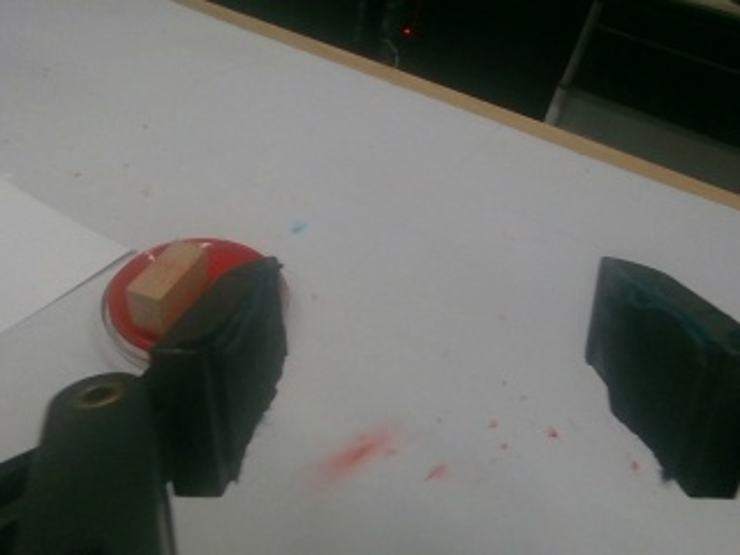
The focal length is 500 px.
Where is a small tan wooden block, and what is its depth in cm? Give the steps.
Pixel: (165, 290)
Edge pixels: (132, 322), (204, 250)
Span in the image = √((204 - 132)² + (322 - 250)²) = 102 px
Actual span ≈ 4.1 cm
Distance from the camera = focal length × actual span / span in the image = 500 × 4.1 / 102 = 20.1 cm
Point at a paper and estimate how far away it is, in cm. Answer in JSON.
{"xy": [3, 255], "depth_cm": 24.3}
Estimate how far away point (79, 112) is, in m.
0.360
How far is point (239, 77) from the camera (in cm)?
46.0
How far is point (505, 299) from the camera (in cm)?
29.1
